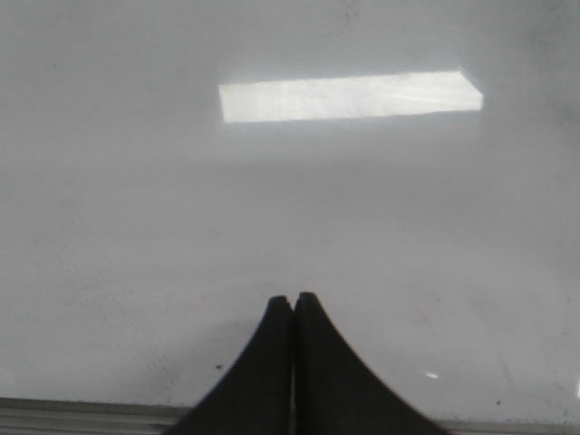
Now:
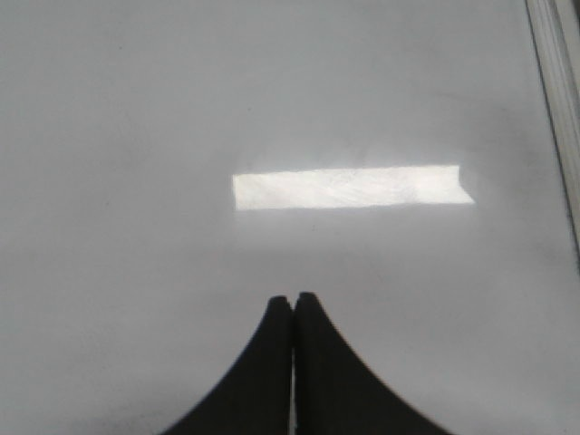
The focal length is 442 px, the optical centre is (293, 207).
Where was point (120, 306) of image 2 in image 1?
[77, 180]
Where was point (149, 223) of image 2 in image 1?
[104, 86]
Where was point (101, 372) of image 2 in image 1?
[61, 250]
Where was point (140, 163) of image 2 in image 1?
[88, 15]
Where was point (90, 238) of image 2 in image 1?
[36, 105]
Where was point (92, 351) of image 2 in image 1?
[50, 228]
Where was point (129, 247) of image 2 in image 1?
[82, 114]
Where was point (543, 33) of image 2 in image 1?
out of view
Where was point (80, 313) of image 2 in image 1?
[32, 188]
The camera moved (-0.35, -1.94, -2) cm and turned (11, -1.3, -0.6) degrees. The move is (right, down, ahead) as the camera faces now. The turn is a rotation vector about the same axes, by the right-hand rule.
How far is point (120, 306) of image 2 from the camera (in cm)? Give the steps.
In image 1: (77, 180)
Lens distortion: small
With the camera's turn undone = (77, 180) rotated by (-11, 1.3, 0.6) degrees = (88, 263)
Parallax in y = 263 - 306 = -43 px
Pixels from centre = 263 - 207 = 56 px
Depth = (focal length * move down - pixels from centre * move ahead) / parallax = (442 * (-1.94) - 56 * (-2)) / (-43) = (-857.48 - (-112)) / (-43) = -745.48 / (-43) = 17.3 cm
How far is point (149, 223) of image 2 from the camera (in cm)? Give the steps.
In image 1: (104, 86)
Lens distortion: small
With the camera's turn undone = (104, 86) rotated by (-11, 1.3, 0.6) degrees = (123, 173)
Parallax in y = 173 - 223 = -50 px
Pixels from centre = 173 - 207 = -34 px
Depth = (focal length * move down - pixels from centre * move ahead) / parallax = (442 * (-1.94) - (-34) * (-2)) / (-50) = (-857.48 - 68) / (-50) = -925.48 / (-50) = 18.5 cm
